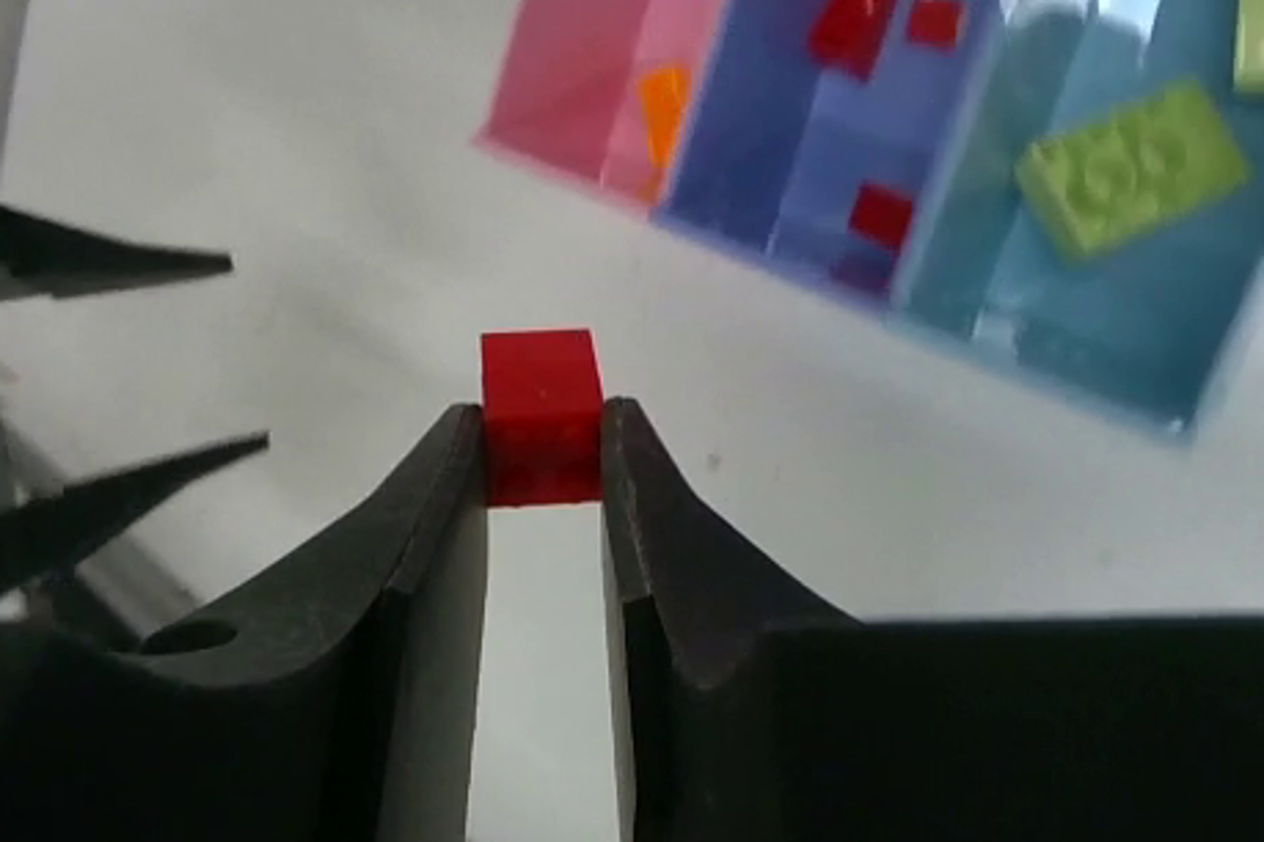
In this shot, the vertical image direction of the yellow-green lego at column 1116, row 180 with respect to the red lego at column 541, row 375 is up.
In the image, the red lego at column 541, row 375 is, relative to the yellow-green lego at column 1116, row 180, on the left.
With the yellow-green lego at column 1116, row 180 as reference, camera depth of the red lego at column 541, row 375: closer.
